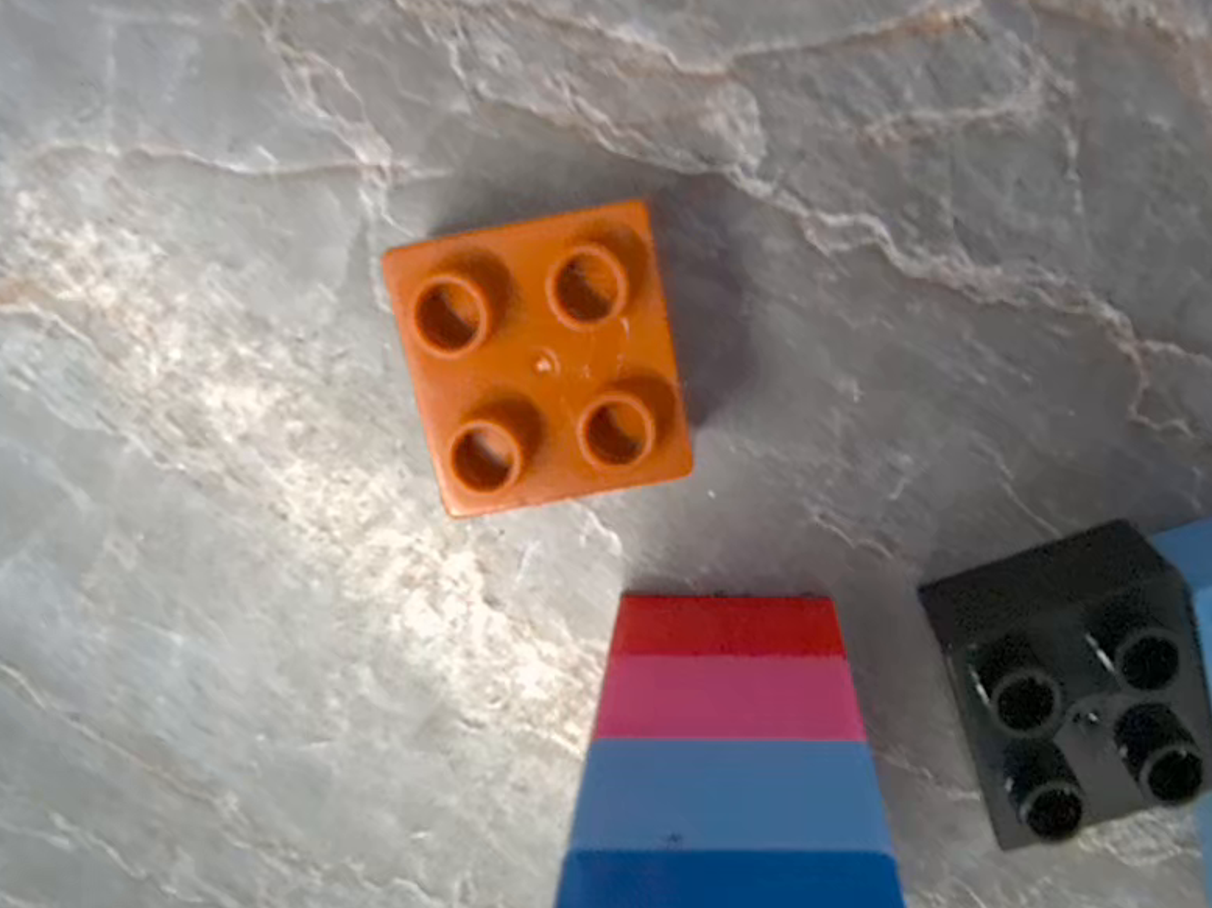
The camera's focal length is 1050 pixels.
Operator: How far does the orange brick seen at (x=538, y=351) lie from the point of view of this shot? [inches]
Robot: About 4.9 inches
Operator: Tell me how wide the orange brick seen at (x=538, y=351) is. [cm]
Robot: About 3.1 centimetres
